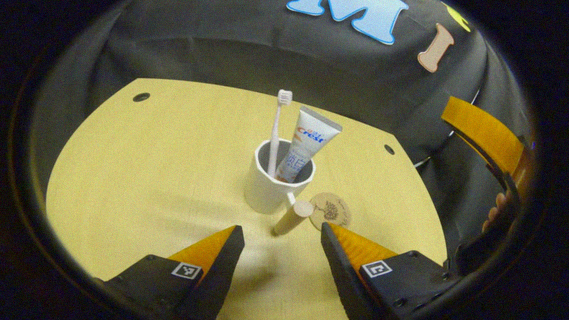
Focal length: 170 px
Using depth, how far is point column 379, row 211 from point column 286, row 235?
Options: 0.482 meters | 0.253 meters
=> 0.253 meters
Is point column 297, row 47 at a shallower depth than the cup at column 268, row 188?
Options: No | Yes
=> No
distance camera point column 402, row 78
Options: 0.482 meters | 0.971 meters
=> 0.482 meters
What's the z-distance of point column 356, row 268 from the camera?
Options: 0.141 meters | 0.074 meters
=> 0.074 meters
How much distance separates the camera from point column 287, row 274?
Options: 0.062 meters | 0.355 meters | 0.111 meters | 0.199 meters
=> 0.199 meters
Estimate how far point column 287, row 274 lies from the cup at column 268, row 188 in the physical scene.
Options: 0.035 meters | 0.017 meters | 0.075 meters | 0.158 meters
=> 0.158 meters
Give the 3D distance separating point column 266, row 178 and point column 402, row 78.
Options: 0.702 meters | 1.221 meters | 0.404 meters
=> 0.702 meters
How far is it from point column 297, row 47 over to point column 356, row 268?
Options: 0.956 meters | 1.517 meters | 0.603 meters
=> 0.603 meters
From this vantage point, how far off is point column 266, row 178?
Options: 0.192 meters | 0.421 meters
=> 0.192 meters
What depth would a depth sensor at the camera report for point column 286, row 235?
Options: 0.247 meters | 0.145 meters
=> 0.247 meters
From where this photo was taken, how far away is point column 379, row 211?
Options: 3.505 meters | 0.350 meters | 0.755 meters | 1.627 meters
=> 0.350 meters
